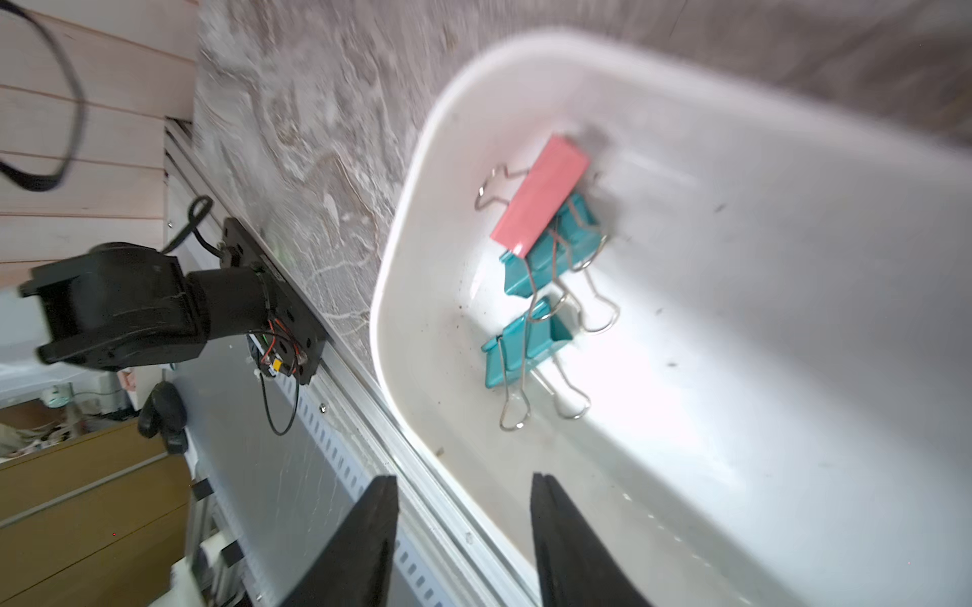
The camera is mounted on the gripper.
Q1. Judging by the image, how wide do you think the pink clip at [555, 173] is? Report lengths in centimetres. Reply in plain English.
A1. The width across the pink clip at [555, 173] works out to 1.9 cm.

